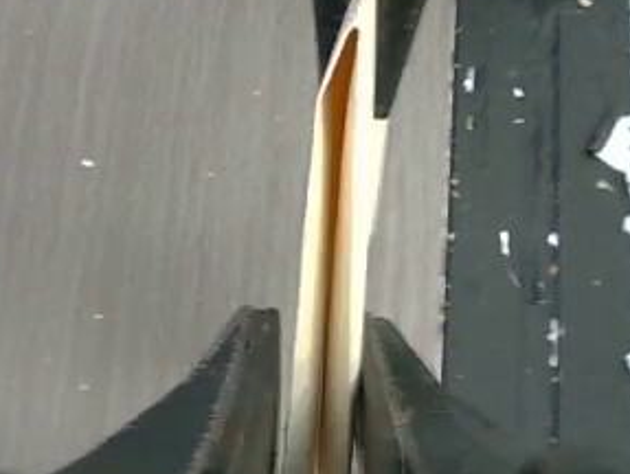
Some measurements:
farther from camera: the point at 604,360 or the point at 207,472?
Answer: The point at 604,360.
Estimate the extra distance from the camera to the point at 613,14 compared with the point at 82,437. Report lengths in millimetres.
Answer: 88 millimeters.
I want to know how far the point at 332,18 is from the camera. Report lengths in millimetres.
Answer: 140 millimeters.
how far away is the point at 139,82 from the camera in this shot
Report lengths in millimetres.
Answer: 462 millimeters.
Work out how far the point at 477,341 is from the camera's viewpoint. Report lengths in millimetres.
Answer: 443 millimeters.
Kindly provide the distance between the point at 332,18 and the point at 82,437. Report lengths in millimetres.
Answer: 322 millimeters.
